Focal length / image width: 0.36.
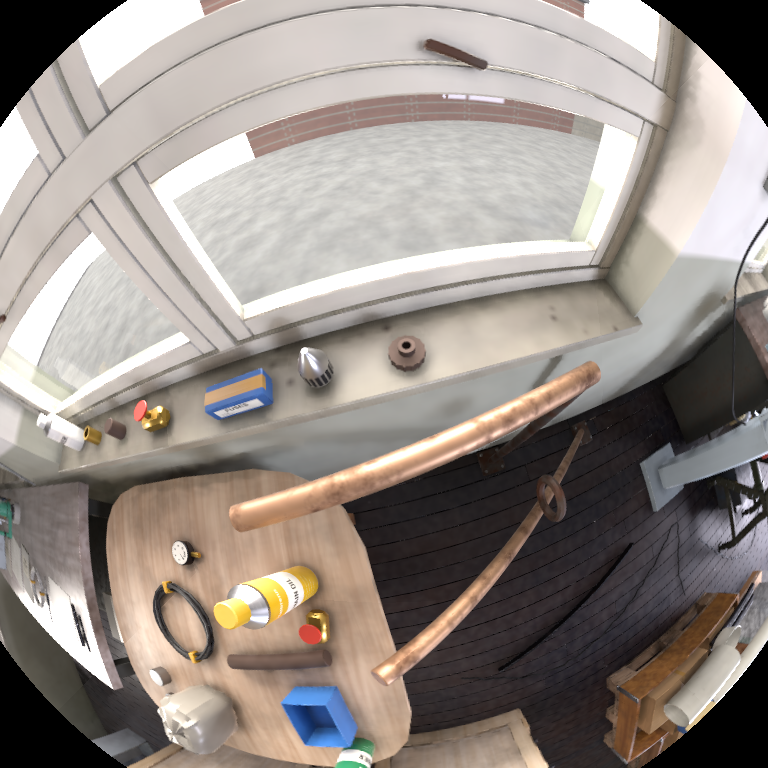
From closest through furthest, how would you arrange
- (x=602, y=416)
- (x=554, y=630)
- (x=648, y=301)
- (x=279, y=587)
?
(x=279, y=587) → (x=648, y=301) → (x=554, y=630) → (x=602, y=416)

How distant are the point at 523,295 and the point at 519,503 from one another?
105.8cm

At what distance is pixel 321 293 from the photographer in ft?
1.376

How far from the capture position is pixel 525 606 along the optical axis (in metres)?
0.894

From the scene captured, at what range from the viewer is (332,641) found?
377mm

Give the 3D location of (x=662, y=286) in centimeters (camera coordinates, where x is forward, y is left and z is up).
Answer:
(34.3, -57.8, 20.2)

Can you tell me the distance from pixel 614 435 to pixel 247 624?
5.815 ft

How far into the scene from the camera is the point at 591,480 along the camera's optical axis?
3.650 ft

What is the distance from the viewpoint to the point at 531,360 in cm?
43.8

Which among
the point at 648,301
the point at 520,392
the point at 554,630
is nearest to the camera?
the point at 648,301

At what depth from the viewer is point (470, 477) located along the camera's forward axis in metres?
1.228

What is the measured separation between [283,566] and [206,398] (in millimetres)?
365

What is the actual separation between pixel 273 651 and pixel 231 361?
2.069 feet

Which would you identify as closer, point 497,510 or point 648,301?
point 648,301

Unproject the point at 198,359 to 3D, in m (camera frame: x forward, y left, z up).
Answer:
(0.457, 0.361, 0.048)

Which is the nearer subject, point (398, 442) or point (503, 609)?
point (398, 442)

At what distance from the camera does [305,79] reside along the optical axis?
5.64 inches

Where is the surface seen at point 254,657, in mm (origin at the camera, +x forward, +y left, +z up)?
(334, 272, -574)

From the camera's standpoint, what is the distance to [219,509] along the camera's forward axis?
52.2 centimetres

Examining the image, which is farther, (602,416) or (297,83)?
(602,416)

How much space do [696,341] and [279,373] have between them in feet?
6.667

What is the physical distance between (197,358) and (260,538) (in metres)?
0.393

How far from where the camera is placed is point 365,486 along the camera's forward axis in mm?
375
